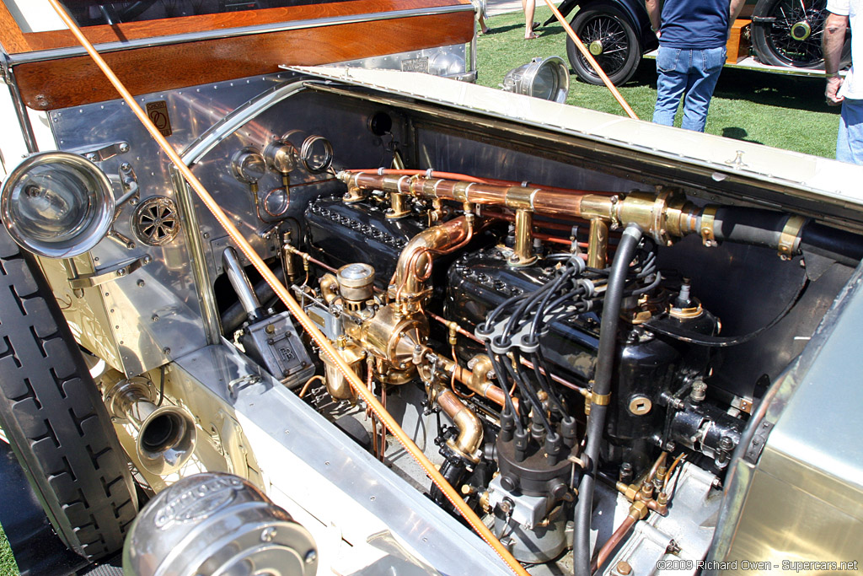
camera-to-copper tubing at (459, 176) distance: 5.8 feet
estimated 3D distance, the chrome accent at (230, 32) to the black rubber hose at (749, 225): 3.7 feet
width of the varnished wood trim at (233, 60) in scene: 0.3 feet
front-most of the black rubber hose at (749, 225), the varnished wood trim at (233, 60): the black rubber hose
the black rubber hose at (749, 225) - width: 0.2 feet
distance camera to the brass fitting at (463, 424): 5.4 feet
